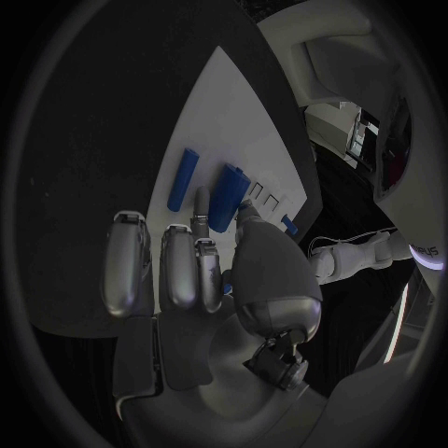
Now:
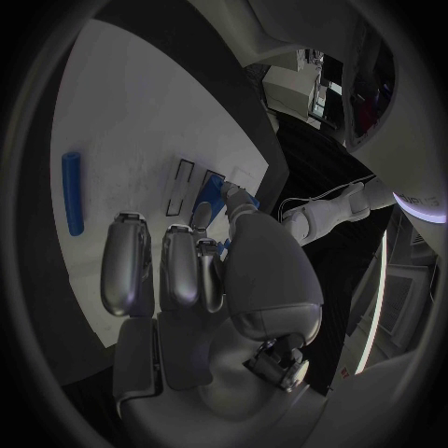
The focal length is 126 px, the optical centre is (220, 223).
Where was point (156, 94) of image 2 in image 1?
[249, 130]
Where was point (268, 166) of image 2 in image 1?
[306, 198]
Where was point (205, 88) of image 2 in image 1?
[277, 132]
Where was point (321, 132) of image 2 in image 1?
[357, 172]
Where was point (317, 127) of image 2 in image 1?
[354, 166]
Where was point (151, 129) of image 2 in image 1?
[241, 153]
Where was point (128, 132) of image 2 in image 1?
[227, 150]
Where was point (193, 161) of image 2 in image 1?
[259, 183]
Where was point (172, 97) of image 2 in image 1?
[258, 135]
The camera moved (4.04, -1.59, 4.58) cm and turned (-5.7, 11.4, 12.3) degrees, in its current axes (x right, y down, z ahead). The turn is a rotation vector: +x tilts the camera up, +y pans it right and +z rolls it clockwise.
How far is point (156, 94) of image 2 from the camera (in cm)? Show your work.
In image 1: (249, 130)
Lens distortion: too large to triangulate
Depth ≈ 7.4 cm
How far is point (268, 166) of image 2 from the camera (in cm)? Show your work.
In image 1: (306, 198)
Lens distortion: too large to triangulate
Depth ≈ 31.9 cm
